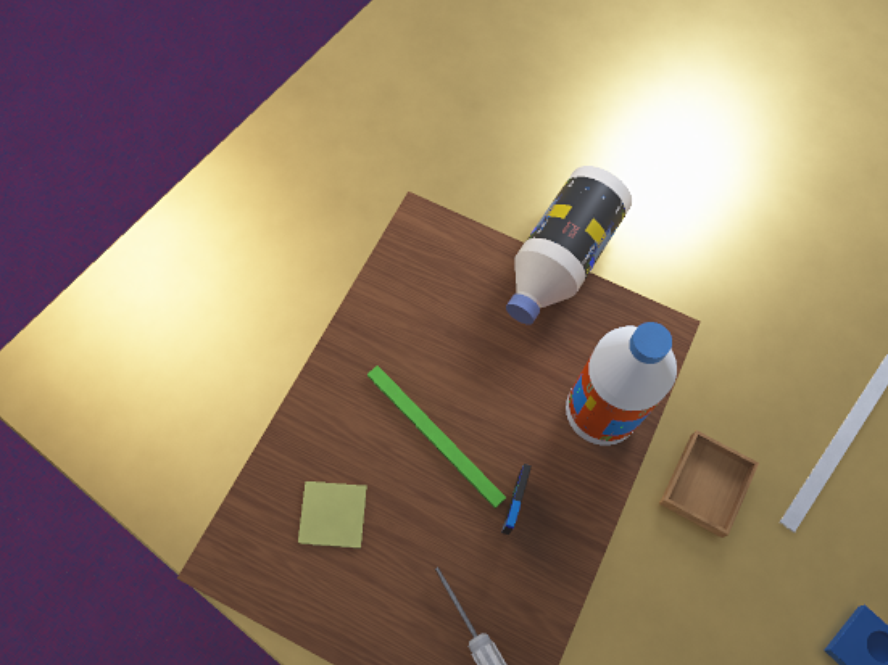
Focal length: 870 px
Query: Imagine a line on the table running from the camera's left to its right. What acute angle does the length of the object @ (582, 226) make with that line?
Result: 58 degrees.
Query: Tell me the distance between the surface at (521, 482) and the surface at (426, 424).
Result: 4.2 inches.
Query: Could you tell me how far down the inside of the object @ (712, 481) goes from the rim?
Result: 0.5 inches.
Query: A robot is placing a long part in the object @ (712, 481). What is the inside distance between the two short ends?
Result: 2.7 inches.
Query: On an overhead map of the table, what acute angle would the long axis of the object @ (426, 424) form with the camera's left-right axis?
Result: 46 degrees.
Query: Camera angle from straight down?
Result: 24 degrees.
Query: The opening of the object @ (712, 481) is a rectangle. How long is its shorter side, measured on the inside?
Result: 2.2 inches.
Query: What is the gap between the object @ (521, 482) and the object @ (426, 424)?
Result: 0.2 inches.
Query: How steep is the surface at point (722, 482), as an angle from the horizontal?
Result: 0 degrees.
